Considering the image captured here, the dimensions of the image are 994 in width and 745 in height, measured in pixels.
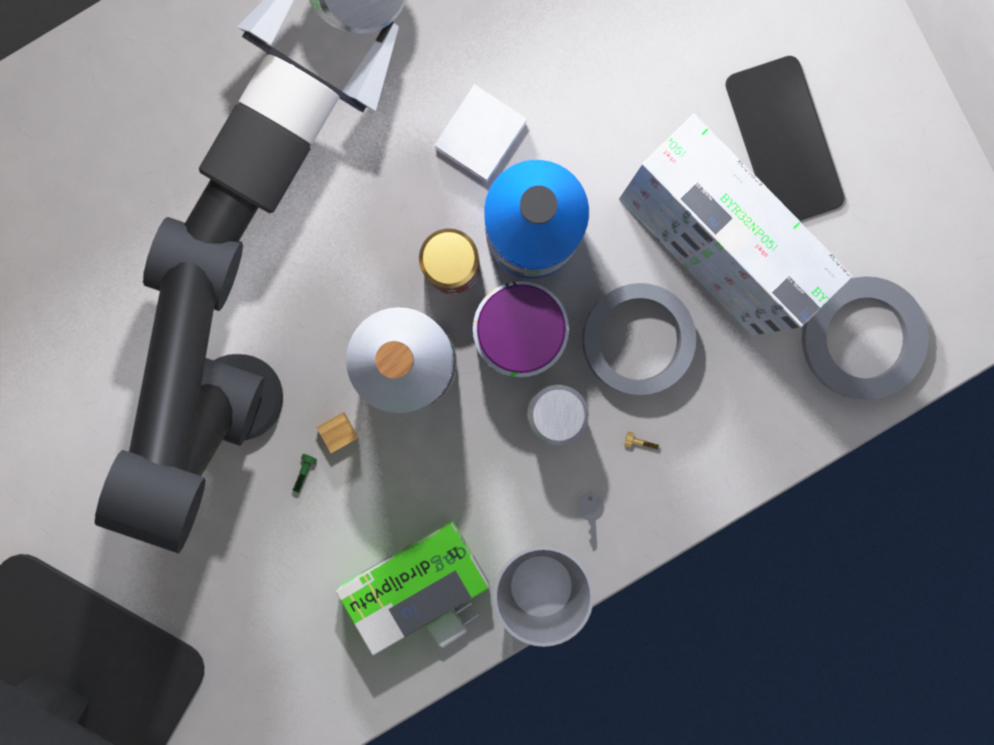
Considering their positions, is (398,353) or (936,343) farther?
(936,343)

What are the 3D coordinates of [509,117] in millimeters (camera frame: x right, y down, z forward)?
(12, -238, 1894)

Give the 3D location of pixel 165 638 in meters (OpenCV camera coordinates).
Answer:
(-0.312, 0.251, 1.918)

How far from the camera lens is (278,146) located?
1708mm

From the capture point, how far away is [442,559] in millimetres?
1862

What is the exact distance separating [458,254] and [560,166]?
149 mm

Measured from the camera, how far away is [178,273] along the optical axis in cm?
170.2

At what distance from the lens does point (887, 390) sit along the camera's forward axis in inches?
74.98

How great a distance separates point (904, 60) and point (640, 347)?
0.370 m

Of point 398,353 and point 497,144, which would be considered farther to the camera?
point 497,144

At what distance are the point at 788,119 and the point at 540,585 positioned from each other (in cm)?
49.8

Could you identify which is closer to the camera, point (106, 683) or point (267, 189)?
point (267, 189)

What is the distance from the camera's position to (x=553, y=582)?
1.924m

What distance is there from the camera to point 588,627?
111.06 inches

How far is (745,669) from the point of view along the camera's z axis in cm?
282.1

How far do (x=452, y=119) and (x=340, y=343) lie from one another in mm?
236

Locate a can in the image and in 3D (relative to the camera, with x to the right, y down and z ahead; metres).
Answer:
(450, 261), at (-0.041, -0.098, 1.795)

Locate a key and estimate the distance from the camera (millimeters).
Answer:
[591,513], 1925 millimeters

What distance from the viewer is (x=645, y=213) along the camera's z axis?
1849 millimetres
